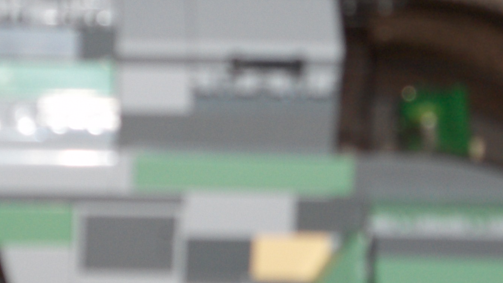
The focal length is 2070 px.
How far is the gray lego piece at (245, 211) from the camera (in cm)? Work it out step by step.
Edge pixels: (181, 214), (295, 214)
Real span ≈ 2.5 cm
Span in pixels = 295 − 181 = 114 px
Distance from the camera = focal length × real span ÷ span in pixels = 2070 × 2.5 ÷ 114 = 45.4 cm
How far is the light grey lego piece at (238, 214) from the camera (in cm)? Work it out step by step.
Edge pixels: (181, 214), (295, 214)
Real span ≈ 2.5 cm
Span in pixels = 295 − 181 = 114 px
Distance from the camera = focal length × real span ÷ span in pixels = 2070 × 2.5 ÷ 114 = 45.4 cm
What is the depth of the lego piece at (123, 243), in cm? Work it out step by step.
Edge pixels: (83, 242), (172, 243)
Real span ≈ 2.0 cm
Span in pixels = √((172 − 83)² + (243 − 242)²) = 89 px
Distance from the camera = focal length × real span ÷ span in pixels = 2070 × 2.0 ÷ 89 = 46.5 cm
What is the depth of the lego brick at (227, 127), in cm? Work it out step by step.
Edge pixels: (121, 121), (337, 125)
Real span ≈ 4.8 cm
Span in pixels = √((337 − 121)² + (125 − 121)²) = 216 px
Distance from the camera = focal length × real span ÷ span in pixels = 2070 × 4.8 ÷ 216 = 46.0 cm
